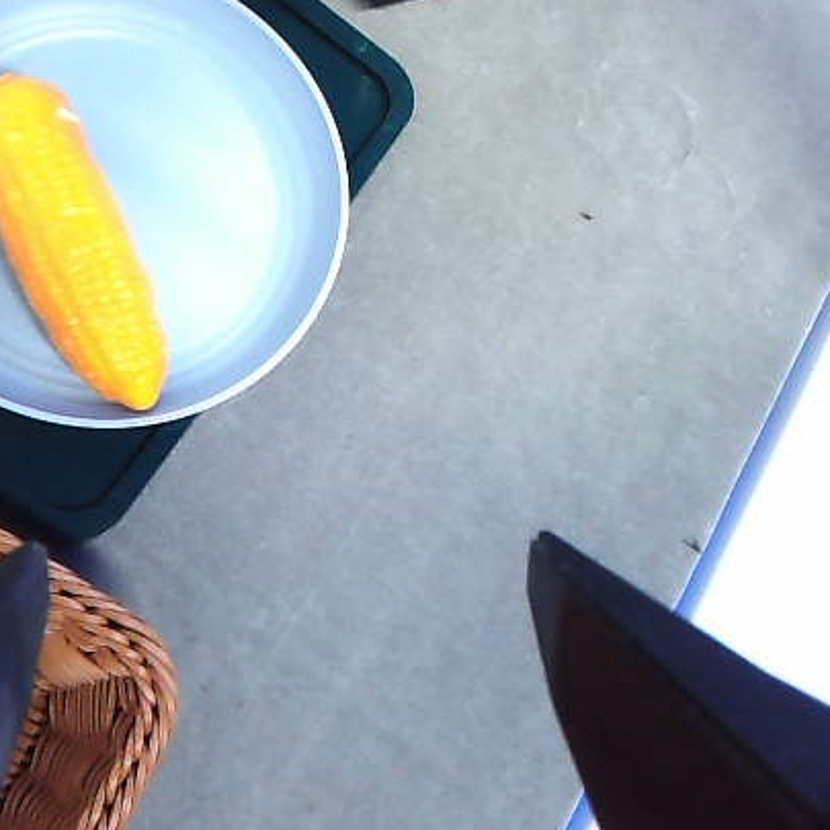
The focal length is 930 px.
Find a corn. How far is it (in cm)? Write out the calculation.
Position in the image: (60, 224)
Endpoints: (13, 268), (124, 220)
Span in pixels = √((124 − 13)² + (268 − 220)²) = 121 px
True span ≈ 4.7 cm
Depth = focal length × true span ÷ span in pixels = 930 × 4.7 ÷ 121 = 36.1 cm
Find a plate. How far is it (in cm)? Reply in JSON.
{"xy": [210, 132], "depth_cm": 42.4}
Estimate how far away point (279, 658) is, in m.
0.386
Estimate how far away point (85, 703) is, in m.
0.334
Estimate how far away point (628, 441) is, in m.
0.442
